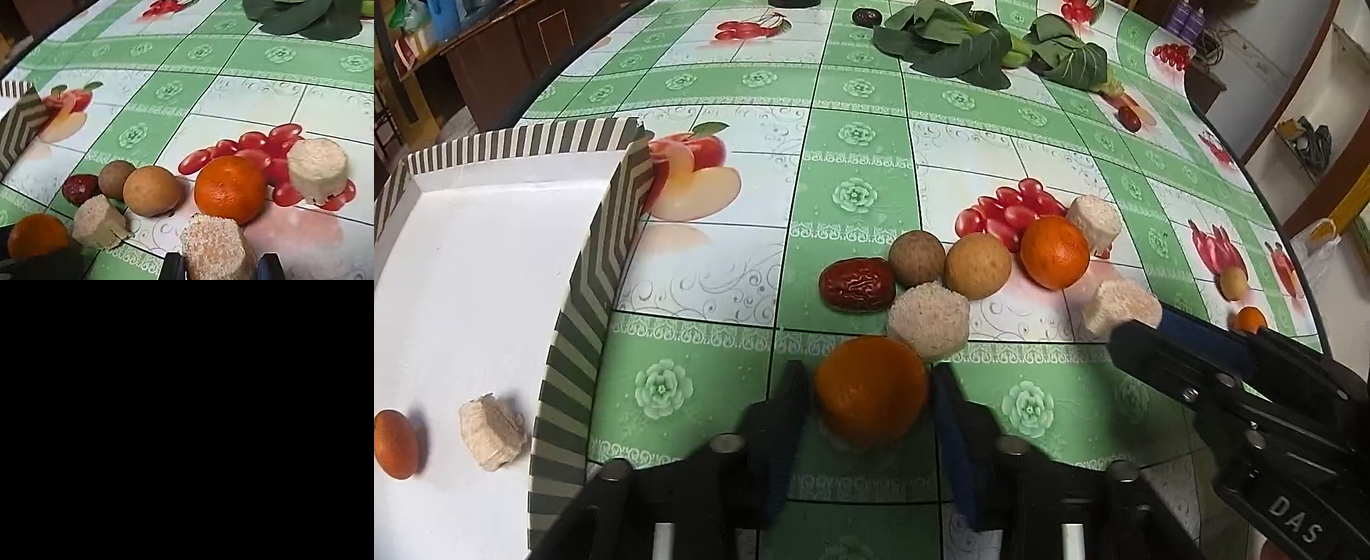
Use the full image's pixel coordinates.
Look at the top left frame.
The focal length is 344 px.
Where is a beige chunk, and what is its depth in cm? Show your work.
Pixel: (218, 261)
Opposite edges: (186, 265), (250, 248)
Apparent size = sqrt((250 - 186)^2 + (265 - 248)^2) = 66 px
True size ≈ 2.4 cm
Distance = focal length * true size / apparent size = 344 * 2.4 / 66 = 12.5 cm
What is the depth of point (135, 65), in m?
0.29
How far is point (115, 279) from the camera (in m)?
0.16
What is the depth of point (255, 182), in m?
0.15
